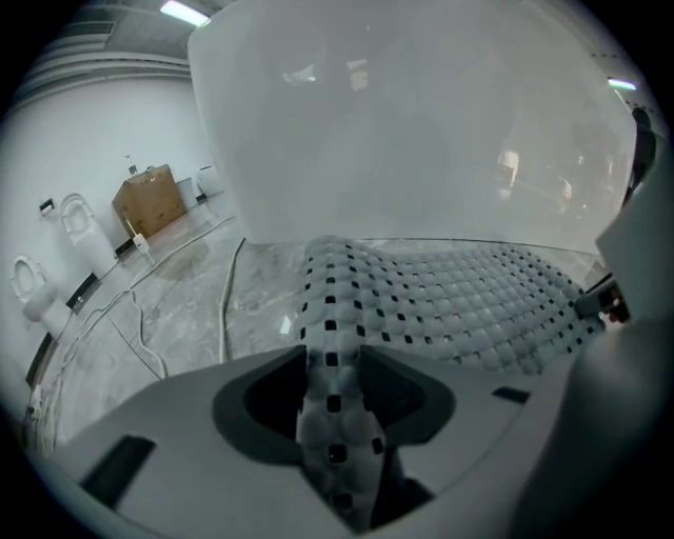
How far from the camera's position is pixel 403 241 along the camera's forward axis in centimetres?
31.5

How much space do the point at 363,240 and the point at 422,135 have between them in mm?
229

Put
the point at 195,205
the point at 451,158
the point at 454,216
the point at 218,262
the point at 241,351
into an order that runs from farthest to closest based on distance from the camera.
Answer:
the point at 195,205, the point at 218,262, the point at 454,216, the point at 451,158, the point at 241,351

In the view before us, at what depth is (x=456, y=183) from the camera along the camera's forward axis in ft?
0.76

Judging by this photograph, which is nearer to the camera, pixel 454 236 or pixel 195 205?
pixel 454 236

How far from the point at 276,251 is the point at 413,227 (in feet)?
0.99

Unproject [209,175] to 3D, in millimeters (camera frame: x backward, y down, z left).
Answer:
(-2045, -1607, 2148)

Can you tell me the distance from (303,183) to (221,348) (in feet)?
1.02

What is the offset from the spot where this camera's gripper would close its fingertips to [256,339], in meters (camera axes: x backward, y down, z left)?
(-0.077, 0.040, 0.112)

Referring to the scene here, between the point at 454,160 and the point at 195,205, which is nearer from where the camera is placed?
the point at 454,160

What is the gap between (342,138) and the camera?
8.81 inches

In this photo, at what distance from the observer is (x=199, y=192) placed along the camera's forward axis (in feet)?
7.25

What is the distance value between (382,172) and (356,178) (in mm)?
49

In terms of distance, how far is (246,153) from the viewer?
0.25 metres

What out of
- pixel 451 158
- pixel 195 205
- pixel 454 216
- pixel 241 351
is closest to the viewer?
pixel 241 351

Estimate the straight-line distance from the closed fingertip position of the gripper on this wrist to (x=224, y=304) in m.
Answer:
0.23

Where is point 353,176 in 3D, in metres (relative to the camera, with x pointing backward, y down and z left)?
(-0.263, -0.169, -0.033)

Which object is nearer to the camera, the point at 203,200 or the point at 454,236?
the point at 454,236

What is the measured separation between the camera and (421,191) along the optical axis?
25.6cm

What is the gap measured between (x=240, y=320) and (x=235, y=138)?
346 mm

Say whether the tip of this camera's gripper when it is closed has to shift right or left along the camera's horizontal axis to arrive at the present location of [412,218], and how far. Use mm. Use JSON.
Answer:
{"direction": "right", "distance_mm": 147}

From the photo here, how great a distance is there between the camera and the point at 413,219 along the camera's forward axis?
29.2 cm

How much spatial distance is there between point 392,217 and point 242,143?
337mm

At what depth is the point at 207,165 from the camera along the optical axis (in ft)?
7.45

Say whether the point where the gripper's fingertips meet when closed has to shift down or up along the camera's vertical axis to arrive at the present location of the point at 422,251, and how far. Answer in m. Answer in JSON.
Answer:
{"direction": "up", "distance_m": 0.089}

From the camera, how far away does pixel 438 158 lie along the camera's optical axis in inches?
8.42

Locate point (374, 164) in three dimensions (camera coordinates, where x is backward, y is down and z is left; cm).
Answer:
(-24.4, -18.3, -6.9)
